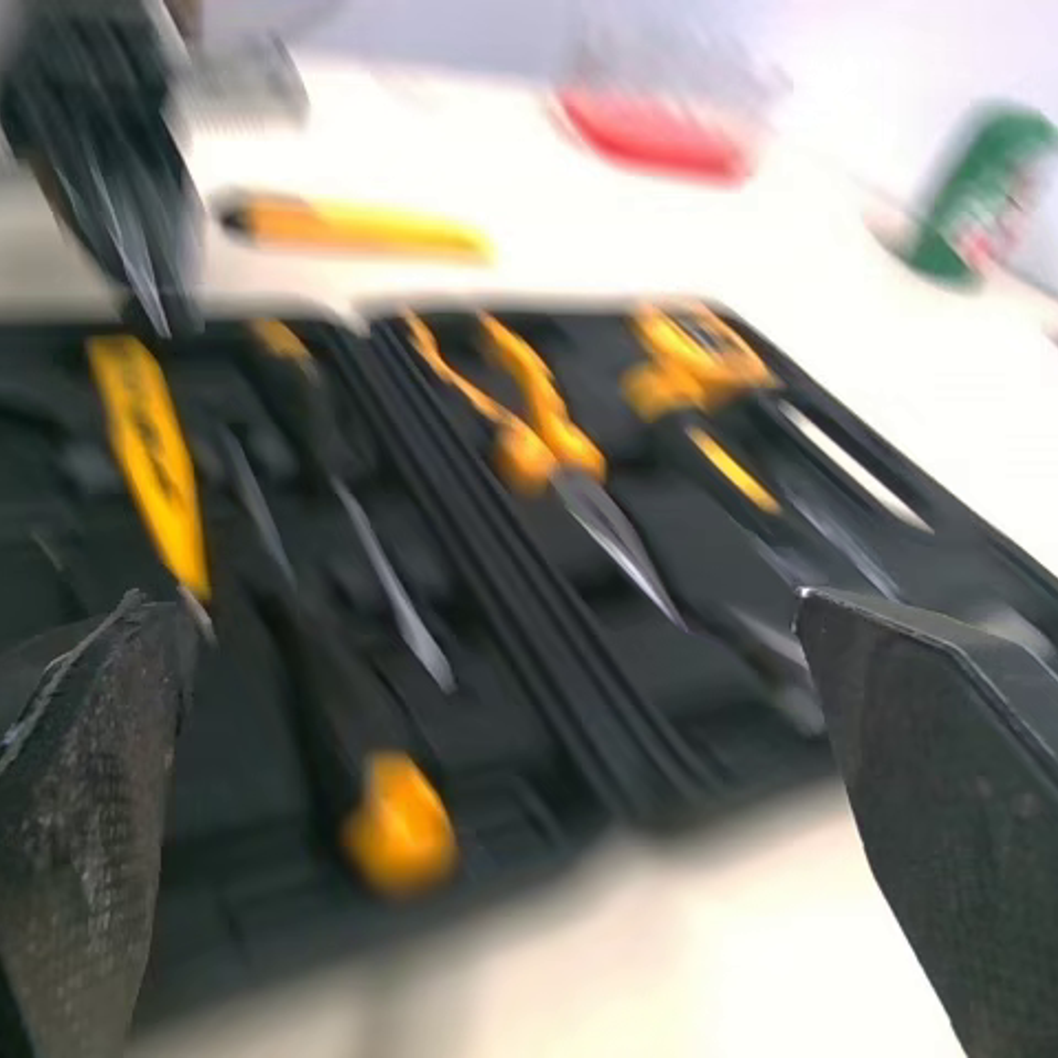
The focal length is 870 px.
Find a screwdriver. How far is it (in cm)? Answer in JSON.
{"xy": [144, 430], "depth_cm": 25.9}
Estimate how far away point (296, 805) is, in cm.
18.5
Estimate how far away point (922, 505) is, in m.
0.312
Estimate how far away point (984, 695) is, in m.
0.067
